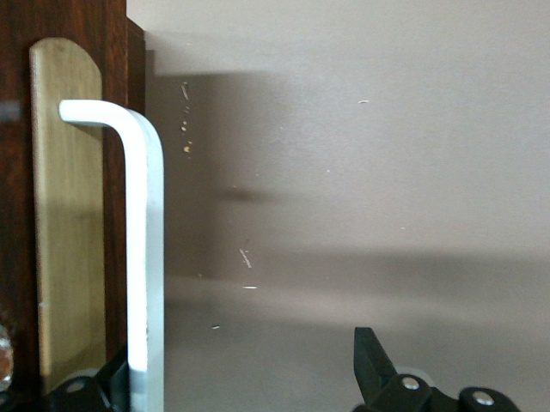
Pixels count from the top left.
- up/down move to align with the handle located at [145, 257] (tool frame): up: 0.050 m
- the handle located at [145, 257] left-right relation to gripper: left
